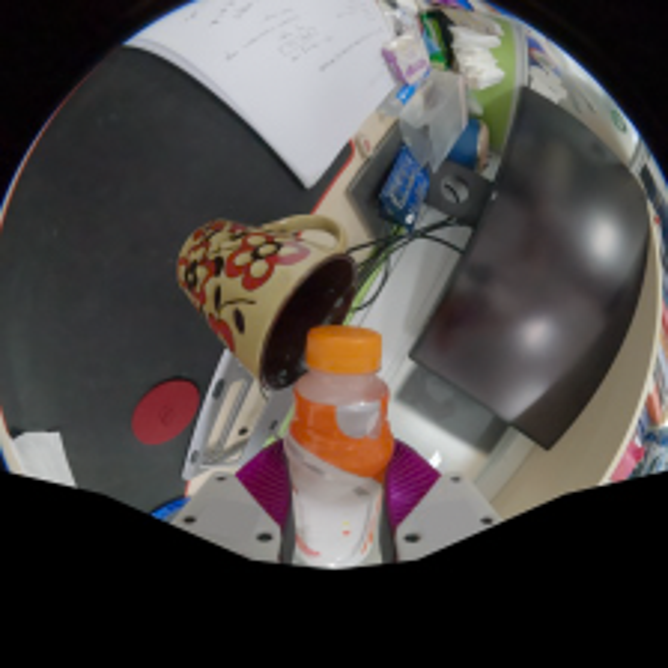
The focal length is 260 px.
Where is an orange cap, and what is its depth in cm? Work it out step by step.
Pixel: (335, 350)
Edges: (308, 348), (380, 348)
Apparent span = 380 - 308 = 72 px
Real span: about 2.8 cm
Distance = focal length * real span / apparent span = 260 * 2.8 / 72 = 10.1 cm
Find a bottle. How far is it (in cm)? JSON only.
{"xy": [338, 442], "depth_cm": 9.8}
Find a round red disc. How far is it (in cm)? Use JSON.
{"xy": [171, 407], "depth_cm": 21.3}
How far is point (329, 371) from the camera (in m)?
0.100
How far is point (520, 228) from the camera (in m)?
0.270
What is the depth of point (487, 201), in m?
0.287
